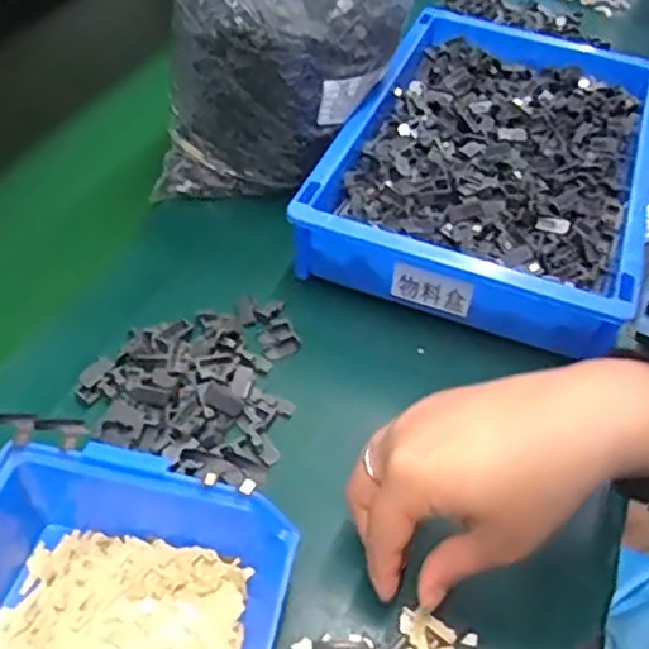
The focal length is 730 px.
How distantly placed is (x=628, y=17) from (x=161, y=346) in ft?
2.279

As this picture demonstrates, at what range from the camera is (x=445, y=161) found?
20.38 inches

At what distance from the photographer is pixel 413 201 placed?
1.625ft

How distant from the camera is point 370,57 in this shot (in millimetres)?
480

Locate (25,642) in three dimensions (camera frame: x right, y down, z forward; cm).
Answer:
(-13.0, 13.9, 32.9)

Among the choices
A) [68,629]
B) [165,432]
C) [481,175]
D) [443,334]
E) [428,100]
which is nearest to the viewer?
[68,629]

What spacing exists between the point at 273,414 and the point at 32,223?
0.895ft

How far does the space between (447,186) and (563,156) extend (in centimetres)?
10.5

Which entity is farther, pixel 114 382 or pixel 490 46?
pixel 490 46

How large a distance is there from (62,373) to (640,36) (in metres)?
0.729

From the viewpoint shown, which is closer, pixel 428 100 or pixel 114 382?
pixel 114 382

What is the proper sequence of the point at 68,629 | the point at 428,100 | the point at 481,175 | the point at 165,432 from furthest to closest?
the point at 428,100, the point at 481,175, the point at 165,432, the point at 68,629

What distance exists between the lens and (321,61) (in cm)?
46.2

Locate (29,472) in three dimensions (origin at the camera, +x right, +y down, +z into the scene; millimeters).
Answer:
(-132, 66, 336)

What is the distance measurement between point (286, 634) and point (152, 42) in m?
0.439

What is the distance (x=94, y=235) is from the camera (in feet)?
1.816

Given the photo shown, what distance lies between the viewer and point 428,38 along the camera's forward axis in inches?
24.51

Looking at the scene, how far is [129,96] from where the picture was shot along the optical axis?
562 mm

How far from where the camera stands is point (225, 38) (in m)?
0.451

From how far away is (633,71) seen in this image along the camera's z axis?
596 millimetres

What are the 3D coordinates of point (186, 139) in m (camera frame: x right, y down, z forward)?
(-0.101, -0.136, 0.539)

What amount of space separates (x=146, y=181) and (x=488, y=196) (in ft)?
0.830
